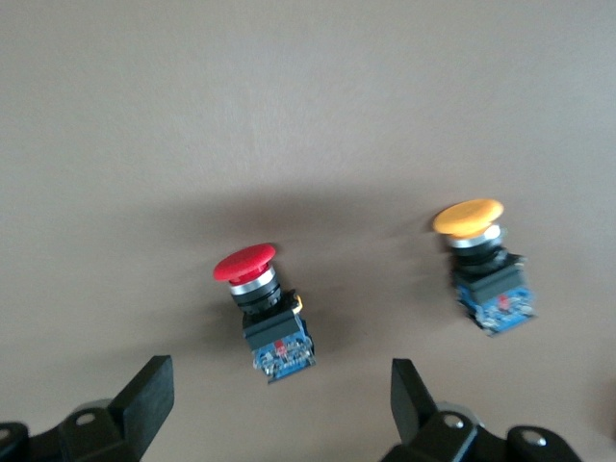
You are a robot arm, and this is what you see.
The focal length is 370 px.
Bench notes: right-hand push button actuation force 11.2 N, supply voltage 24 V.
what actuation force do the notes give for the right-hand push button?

11.2 N

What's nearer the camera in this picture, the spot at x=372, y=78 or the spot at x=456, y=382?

The spot at x=372, y=78

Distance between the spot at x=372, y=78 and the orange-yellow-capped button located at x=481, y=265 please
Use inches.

5.1 in

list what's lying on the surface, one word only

Buttons

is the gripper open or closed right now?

The gripper is open.

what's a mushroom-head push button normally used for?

Stopping or triggering a machine

